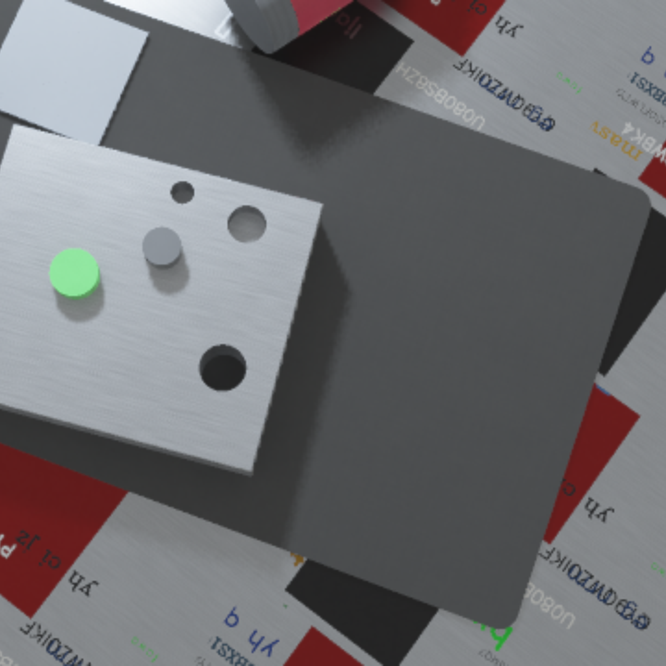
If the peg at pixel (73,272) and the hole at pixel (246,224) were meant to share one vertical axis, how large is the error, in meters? 0.083 metres
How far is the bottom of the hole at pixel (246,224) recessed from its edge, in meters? 0.011 metres
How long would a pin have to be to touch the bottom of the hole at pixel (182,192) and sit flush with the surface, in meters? 0.015 metres
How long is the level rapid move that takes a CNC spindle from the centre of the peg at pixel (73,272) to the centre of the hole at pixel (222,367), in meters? 0.081 metres
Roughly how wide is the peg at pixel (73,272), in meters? 0.023 metres
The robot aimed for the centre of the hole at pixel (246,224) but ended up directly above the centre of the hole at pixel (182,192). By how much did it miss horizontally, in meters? 0.034 metres
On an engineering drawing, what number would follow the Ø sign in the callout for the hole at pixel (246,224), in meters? 0.018 metres
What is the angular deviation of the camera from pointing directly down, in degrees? 11°
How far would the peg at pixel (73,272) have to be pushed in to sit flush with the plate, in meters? 0.008 metres
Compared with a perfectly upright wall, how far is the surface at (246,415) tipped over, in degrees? 90°
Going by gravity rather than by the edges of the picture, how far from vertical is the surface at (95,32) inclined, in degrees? 90°
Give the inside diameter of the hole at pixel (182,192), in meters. 0.011 metres
